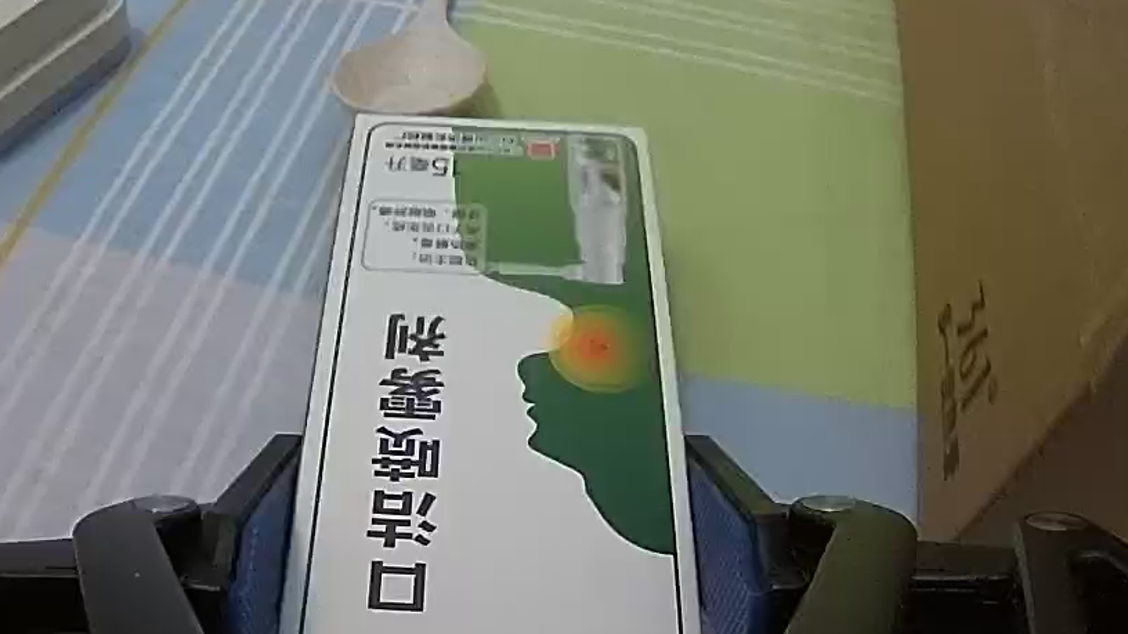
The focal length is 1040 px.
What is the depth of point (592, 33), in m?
0.267
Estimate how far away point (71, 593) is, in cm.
8.2
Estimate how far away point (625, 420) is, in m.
0.131
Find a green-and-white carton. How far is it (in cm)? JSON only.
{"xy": [490, 567], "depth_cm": 11.6}
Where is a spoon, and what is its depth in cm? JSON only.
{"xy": [420, 68], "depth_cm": 24.8}
